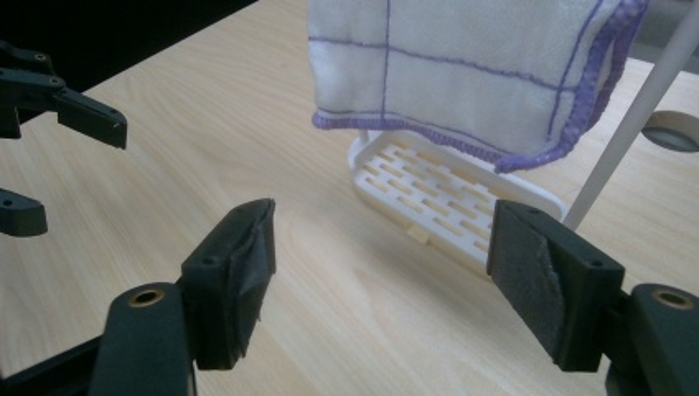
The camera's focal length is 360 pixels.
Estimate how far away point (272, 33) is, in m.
0.480
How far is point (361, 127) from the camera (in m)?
0.193
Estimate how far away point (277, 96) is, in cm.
38.7
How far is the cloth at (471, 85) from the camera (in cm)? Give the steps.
Physical size ≈ 12.2 cm
Edge pixels: (317, 85), (614, 85)
Apparent size = 614 − 317 = 297 px
Distance from the camera = focal length × physical size / apparent size = 360 × 12.2 / 297 = 14.8 cm
